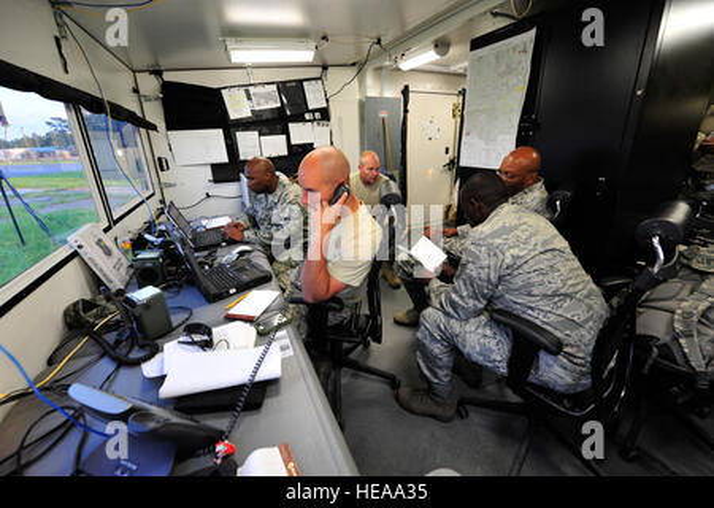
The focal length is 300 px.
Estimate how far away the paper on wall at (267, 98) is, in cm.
349.0
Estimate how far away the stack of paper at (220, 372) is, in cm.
83.3
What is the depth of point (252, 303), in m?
1.263
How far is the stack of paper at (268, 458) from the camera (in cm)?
61.4
